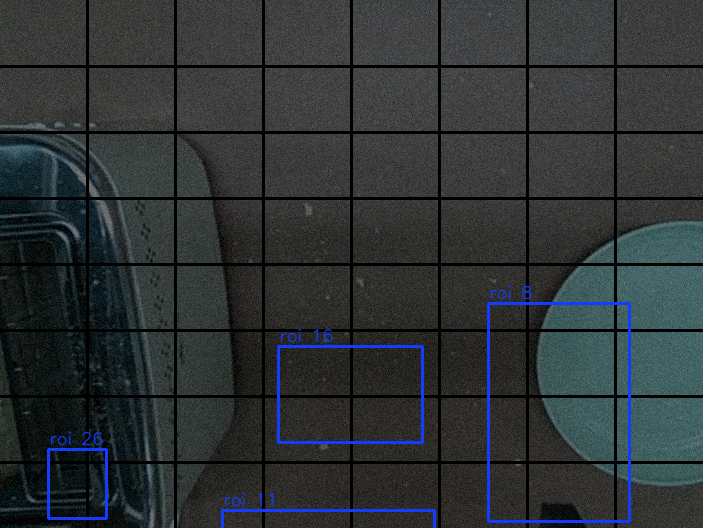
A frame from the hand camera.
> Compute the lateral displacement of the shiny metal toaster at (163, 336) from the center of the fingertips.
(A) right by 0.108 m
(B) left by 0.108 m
(B)
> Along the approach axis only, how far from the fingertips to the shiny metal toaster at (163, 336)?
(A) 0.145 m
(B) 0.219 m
(B)
